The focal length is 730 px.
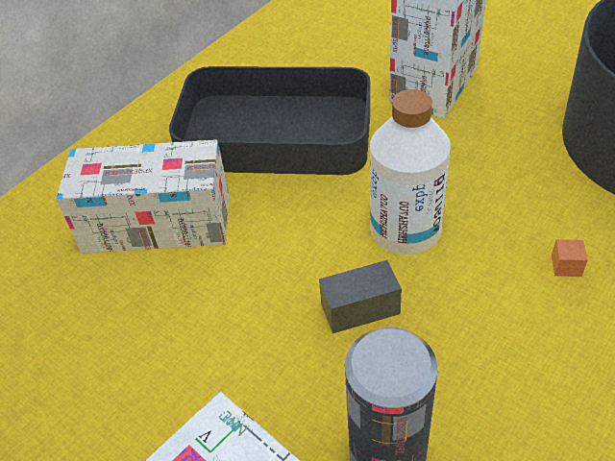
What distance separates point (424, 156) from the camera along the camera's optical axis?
560 mm

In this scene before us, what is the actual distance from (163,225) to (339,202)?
0.165m

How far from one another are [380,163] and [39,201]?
35.0cm

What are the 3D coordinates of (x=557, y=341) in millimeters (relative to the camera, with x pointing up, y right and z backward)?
(-87, 196, -570)

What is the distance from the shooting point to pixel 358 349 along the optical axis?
1.384 ft

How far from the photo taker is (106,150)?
0.646 m

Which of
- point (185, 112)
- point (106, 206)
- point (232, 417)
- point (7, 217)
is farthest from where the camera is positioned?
point (185, 112)

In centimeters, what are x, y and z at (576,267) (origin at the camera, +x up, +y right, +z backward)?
(-3.1, 22.2, -60.1)

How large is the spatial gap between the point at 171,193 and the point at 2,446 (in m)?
0.232

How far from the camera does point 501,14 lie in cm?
87.1

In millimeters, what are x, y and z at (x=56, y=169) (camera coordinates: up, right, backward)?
(62, -256, -742)

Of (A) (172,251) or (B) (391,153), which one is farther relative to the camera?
(A) (172,251)

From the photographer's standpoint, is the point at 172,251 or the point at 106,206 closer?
the point at 106,206

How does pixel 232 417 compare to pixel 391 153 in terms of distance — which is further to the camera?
pixel 391 153

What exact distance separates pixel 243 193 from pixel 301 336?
0.175 m

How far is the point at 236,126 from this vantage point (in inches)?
30.05

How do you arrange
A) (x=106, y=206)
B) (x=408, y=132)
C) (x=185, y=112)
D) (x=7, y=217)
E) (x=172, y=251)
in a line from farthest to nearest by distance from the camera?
(x=185, y=112), (x=7, y=217), (x=172, y=251), (x=106, y=206), (x=408, y=132)

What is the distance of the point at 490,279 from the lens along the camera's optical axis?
614mm

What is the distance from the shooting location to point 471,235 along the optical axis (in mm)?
647

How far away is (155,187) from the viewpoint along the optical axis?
61.0 cm

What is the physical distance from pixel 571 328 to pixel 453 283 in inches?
3.92

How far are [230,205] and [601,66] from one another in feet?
1.145

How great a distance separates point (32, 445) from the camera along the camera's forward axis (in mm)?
542
